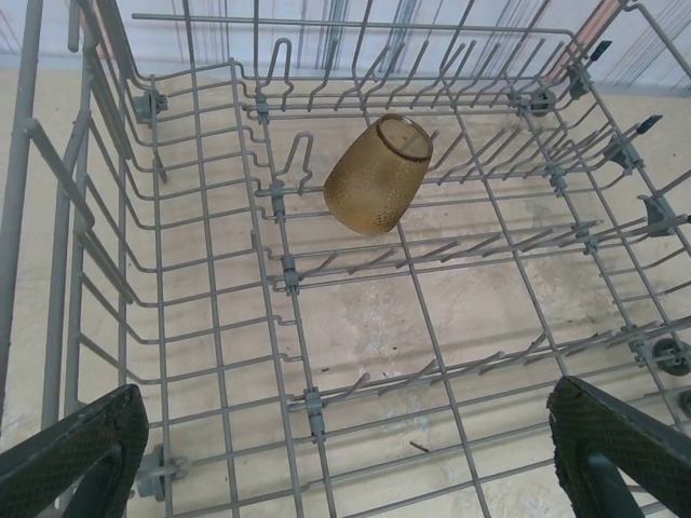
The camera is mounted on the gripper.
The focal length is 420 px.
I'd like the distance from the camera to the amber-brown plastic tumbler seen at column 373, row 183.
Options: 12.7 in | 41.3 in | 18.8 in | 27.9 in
12.7 in
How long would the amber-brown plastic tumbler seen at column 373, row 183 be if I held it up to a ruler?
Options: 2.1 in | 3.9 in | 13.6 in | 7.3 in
3.9 in
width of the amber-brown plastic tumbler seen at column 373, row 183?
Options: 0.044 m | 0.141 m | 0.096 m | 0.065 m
0.065 m
